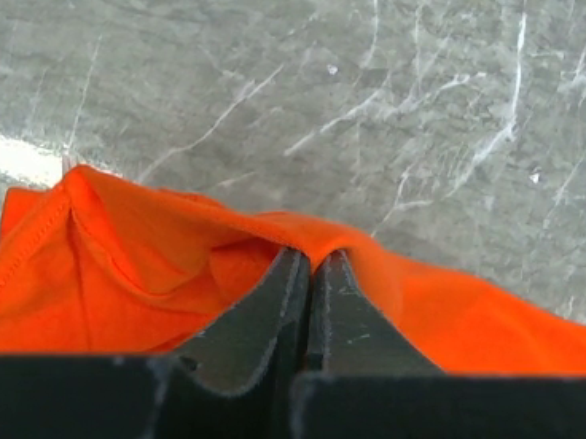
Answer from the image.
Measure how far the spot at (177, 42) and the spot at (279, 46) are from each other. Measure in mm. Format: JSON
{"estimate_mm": 64}
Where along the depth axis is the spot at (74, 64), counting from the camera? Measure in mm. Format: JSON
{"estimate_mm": 353}
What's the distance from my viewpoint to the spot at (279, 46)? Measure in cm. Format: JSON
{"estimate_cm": 39.3}
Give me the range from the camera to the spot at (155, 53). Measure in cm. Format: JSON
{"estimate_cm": 36.8}
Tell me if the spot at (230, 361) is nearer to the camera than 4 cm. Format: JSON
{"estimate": false}
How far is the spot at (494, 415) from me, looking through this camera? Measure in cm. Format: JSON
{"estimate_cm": 3.2}
